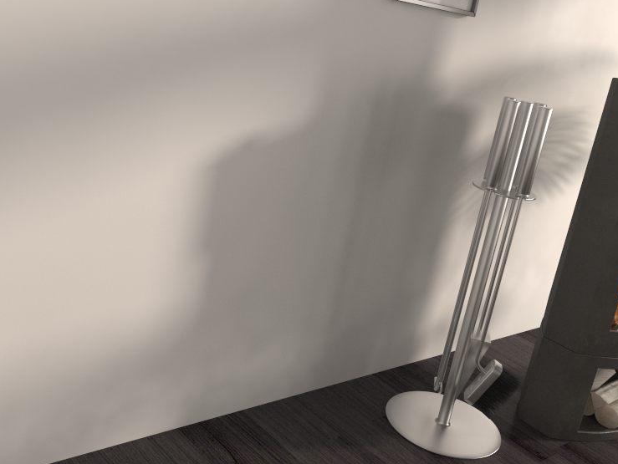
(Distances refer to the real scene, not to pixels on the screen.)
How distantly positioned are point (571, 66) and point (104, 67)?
2.04 meters

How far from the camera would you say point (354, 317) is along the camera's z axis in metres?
2.64

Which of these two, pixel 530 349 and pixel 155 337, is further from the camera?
pixel 530 349

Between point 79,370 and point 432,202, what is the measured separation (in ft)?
4.51

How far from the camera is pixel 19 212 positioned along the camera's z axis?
5.56 ft

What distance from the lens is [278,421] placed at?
2.40 m

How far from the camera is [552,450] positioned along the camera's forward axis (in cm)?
255

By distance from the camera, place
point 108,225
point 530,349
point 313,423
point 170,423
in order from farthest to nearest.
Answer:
point 530,349 > point 313,423 > point 170,423 > point 108,225

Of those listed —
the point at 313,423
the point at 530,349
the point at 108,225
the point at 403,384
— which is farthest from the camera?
the point at 530,349

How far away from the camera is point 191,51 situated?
184 centimetres

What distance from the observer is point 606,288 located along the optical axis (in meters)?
2.46

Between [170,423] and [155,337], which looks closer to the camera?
[155,337]

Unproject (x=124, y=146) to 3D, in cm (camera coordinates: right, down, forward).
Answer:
(-45, -21, 181)

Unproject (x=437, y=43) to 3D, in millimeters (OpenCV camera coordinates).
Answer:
(426, -624, 2422)

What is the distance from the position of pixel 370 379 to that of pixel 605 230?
39.1 inches

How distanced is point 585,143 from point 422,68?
1238 millimetres

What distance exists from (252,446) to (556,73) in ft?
6.11

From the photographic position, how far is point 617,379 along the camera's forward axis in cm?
289

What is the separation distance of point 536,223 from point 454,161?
747 millimetres

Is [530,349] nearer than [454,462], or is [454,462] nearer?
[454,462]

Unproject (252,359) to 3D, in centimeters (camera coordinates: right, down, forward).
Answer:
(-18, 40, 237)

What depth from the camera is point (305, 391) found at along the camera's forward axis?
261 centimetres

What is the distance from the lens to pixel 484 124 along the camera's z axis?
2.75 m
